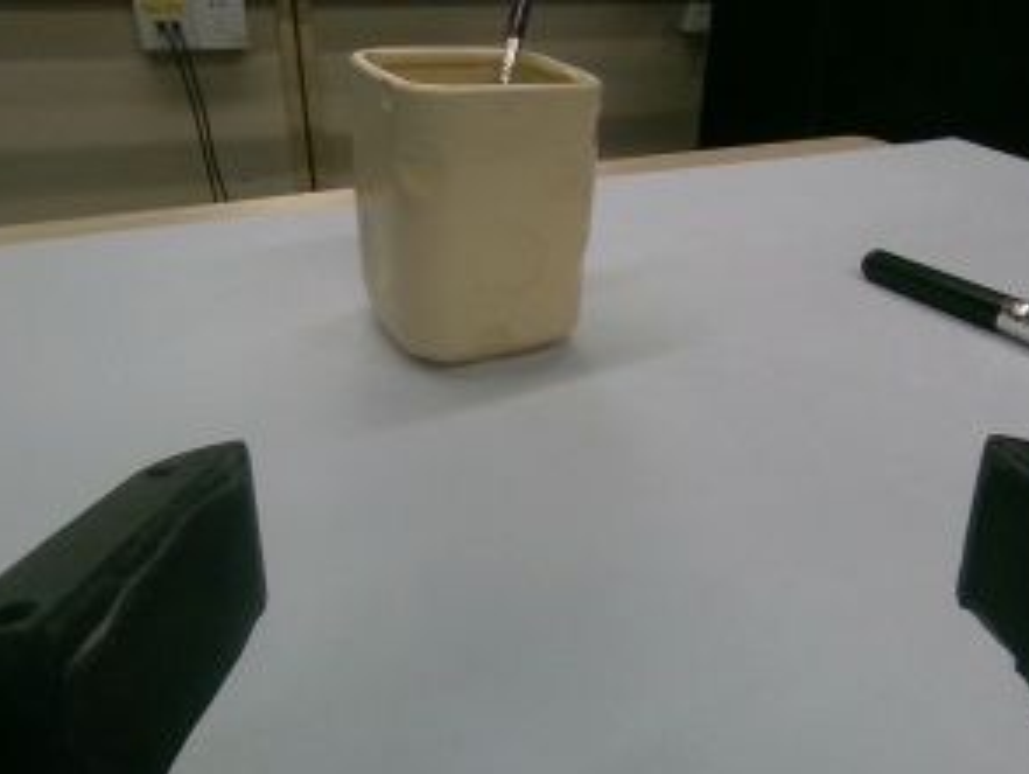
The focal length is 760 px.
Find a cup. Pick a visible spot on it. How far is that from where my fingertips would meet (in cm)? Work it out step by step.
Where the fingertips would meet: at (601, 470), depth ≈ 11.4 cm
Cup: at (477, 148), depth ≈ 26.2 cm
Ahead = object depth − fingertip depth = 26.2 − 11.4 = 14.8 cm
Right of the fingertips ≈ -3.0 cm
Down from the fingertips ≈ -10.1 cm
Total distance = √(ahead² + right² + down²) = √(14.8² + (-3.0)² + (-10.1)²) = 18.2 cm
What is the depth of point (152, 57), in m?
1.26
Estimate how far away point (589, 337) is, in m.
0.34
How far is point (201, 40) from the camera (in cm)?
127.6
